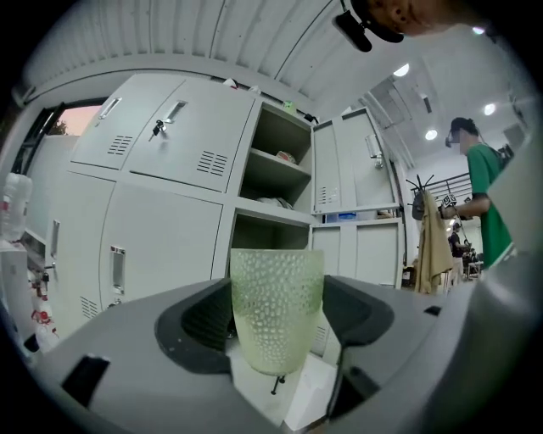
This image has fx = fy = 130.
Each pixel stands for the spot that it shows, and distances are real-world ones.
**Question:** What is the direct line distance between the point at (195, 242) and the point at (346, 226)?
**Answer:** 37.0 centimeters.

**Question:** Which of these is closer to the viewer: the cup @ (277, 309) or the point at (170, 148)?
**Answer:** The cup @ (277, 309).

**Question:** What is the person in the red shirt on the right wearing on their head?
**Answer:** The shirt is green, not red; they're wearing a dark cap or headgear.

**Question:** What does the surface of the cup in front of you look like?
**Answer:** It is covered in a bumpy pattern that looks like small droplets or pebbles.

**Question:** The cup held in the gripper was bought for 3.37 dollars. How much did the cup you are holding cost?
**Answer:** 3.37 dollars

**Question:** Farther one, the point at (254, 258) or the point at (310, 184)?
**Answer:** The point at (310, 184).

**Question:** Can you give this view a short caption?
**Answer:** Gripper holding a textured cup near open lockers

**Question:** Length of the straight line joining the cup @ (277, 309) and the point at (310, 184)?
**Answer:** 51.3 centimeters.

